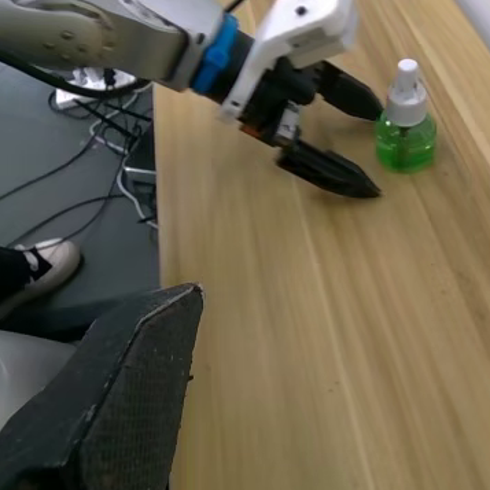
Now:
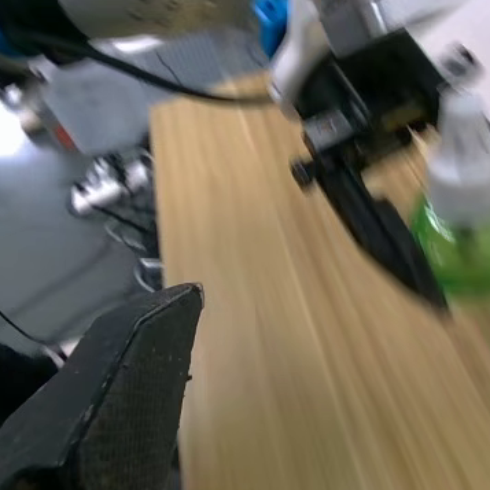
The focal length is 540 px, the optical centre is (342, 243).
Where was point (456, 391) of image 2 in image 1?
[463, 328]
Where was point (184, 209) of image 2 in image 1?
[187, 110]
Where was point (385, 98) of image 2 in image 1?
moved
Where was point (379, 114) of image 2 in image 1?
moved
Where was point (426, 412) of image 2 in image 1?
[430, 346]
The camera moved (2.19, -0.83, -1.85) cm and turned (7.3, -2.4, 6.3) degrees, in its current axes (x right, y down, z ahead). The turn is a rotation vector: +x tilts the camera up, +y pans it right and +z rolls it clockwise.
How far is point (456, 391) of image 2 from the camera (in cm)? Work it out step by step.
Same point in image 1: (463, 328)
Lens distortion: small
With the camera's turn undone = (463, 328) rotated by (-7.3, 2.4, -6.3) degrees = (504, 386)
Parallax in x = 504 - 456 = 48 px
Pixels from centre = 504 - 342 = 162 px
Depth = (focal length × move right - pixels from centre × move ahead) / parallax = (540 × 2.19 - 162 × (-1.85)) / 48 = (1182.6 - (-299.7)) / 48 = 1482.3 / 48 = 30.9 cm
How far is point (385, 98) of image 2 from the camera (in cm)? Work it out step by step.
Same point in image 1: it moved, so can't triangulate
Estimated depth ≈ 19.8 cm
